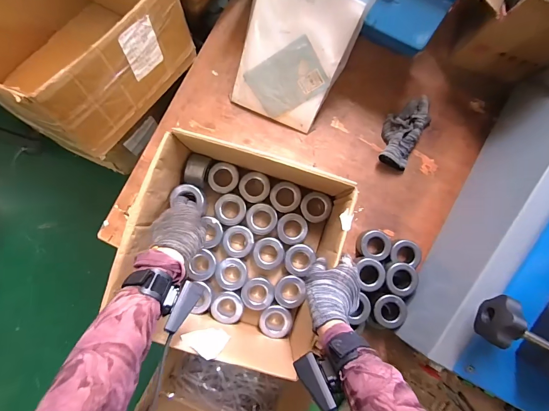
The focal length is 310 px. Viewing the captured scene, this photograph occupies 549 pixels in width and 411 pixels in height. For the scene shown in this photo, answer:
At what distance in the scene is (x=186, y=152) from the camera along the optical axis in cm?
56.5

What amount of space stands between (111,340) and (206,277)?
0.867 feet

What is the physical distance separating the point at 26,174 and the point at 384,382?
1.644 meters

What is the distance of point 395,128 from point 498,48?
212mm

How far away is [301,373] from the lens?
394 mm

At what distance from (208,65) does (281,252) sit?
0.419 m

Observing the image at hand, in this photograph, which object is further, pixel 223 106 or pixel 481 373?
pixel 223 106

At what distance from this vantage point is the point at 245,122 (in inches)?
26.06

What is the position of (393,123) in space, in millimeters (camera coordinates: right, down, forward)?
(243, -168, 636)

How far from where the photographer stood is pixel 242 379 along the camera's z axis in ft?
2.664

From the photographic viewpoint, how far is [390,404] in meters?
0.303

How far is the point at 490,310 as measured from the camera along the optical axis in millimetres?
403

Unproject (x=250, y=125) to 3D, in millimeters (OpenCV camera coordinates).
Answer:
(-51, -170, 664)

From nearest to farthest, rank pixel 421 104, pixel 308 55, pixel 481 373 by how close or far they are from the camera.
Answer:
pixel 481 373, pixel 308 55, pixel 421 104

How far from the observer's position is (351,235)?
2.127 feet

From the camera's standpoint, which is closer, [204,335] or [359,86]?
[204,335]

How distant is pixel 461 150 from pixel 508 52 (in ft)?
0.620

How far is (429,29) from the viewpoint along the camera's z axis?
19.71 inches

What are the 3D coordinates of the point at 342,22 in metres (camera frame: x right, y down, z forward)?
(0.114, -0.310, 0.525)

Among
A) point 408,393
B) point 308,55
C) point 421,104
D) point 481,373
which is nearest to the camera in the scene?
point 408,393

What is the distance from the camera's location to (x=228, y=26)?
65.8cm

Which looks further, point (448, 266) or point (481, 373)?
point (448, 266)

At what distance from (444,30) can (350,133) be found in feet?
0.921
